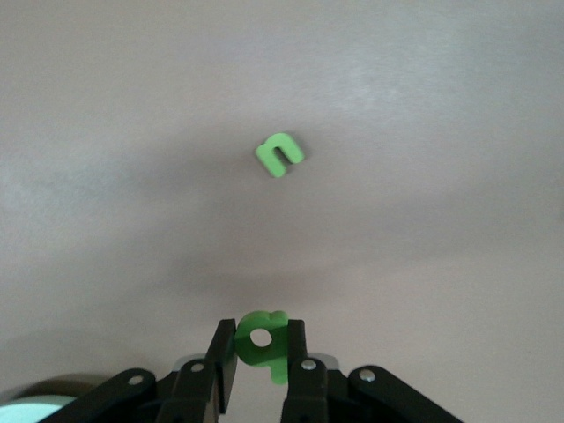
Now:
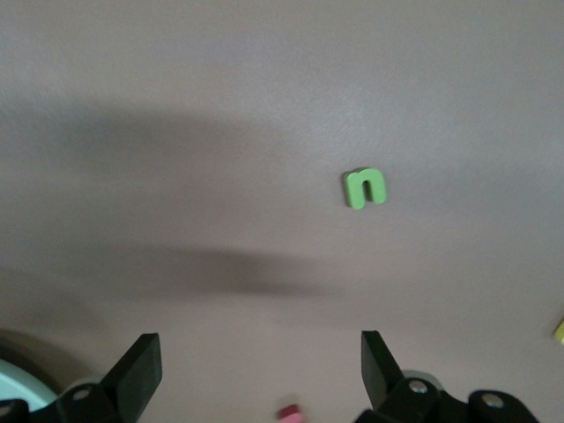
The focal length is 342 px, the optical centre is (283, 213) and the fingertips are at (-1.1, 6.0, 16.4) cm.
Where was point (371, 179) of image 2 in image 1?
[278, 144]
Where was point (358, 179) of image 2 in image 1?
[267, 148]
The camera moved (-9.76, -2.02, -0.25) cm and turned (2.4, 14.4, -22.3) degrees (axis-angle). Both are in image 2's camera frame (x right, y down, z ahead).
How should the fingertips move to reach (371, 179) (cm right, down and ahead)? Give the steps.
In image 1: (278, 144)
Lens distortion: small
Without the rotation = (278, 144) rotated by (-2.4, -14.4, 22.3) degrees = (217, 143)
Shift in x = 217 - 371 = -154 px
Pixels from centre = 217 - 283 = -66 px
Depth = (focal length × move right - pixels from centre × move ahead) / shift = (342 × (-9.76) - (-66) × (-0.25)) / (-154) = (-3337.92 - 16.5) / (-154) = -3354.42 / (-154) = 21.8 cm
Right of the camera = (x - centre x) × depth / focal length = (371 - 283) × 21.8 / 342 = 5.6 cm
Down from the camera = (y - centre y) × depth / focal length = (179 - 213) × 21.8 / 342 = -2.2 cm
Offset = (right, down, depth) - fingertips = (5.6, -2.2, 21.8) - (-1.1, 6.0, 16.4) = (6.7, -8.2, 5.4) cm
Between the fingers? no
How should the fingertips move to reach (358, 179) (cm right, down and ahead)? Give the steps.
In image 1: (267, 148)
Lens distortion: small
Without the rotation = (267, 148) rotated by (-2.4, -14.4, 22.3) degrees = (205, 142)
Shift in x = 205 - 358 = -153 px
Pixels from centre = 205 - 283 = -78 px
Depth = (focal length × move right - pixels from centre × move ahead) / shift = (342 × (-9.76) - (-78) × (-0.25)) / (-153) = (-3337.92 - 19.5) / (-153) = -3357.42 / (-153) = 21.9 cm
Right of the camera = (x - centre x) × depth / focal length = (358 - 283) × 21.9 / 342 = 4.8 cm
Down from the camera = (y - centre y) × depth / focal length = (179 - 213) × 21.9 / 342 = -2.2 cm
Offset = (right, down, depth) - fingertips = (4.8, -2.2, 21.9) - (-1.1, 6.0, 16.4) = (5.9, -8.2, 5.5) cm
Between the fingers? no
